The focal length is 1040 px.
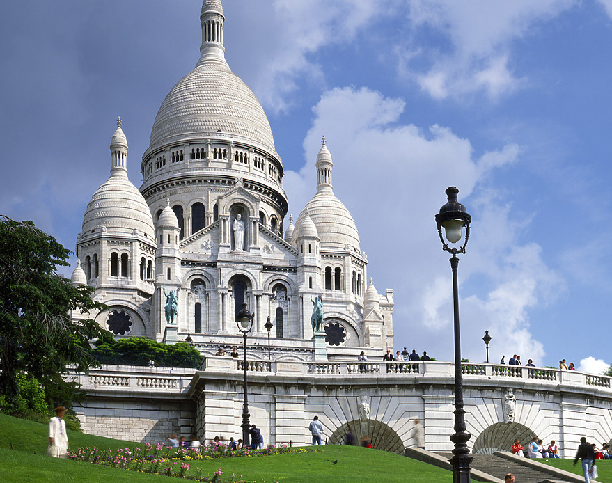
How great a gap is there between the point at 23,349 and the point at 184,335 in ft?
147

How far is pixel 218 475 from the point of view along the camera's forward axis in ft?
73.0

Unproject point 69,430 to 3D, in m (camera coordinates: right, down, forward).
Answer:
(-7.48, 6.00, 33.02)

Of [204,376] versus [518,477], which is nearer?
[518,477]

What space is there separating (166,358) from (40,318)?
89.5ft

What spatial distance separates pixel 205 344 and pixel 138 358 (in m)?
24.4

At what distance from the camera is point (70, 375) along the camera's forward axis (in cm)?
3742

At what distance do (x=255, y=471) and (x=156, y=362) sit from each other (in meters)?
28.4

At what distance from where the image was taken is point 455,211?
1845cm

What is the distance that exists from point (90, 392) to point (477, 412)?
13.9 metres

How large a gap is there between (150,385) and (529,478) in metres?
15.9

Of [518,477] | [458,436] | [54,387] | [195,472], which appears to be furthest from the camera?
[54,387]

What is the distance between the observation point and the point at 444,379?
1440 inches

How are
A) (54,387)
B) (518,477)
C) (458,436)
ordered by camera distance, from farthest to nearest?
(54,387) > (518,477) > (458,436)

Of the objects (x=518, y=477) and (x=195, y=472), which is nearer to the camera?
(x=195, y=472)

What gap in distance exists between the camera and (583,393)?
3839 cm

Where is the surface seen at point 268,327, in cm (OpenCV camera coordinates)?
(-197, 452, 5450)

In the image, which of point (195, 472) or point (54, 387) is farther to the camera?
point (54, 387)

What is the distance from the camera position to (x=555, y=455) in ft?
118

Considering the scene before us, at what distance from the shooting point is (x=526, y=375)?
123 feet

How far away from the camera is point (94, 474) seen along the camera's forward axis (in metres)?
18.9

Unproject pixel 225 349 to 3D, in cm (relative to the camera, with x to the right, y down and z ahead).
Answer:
(-553, 742, 7114)

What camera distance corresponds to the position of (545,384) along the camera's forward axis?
3753 centimetres
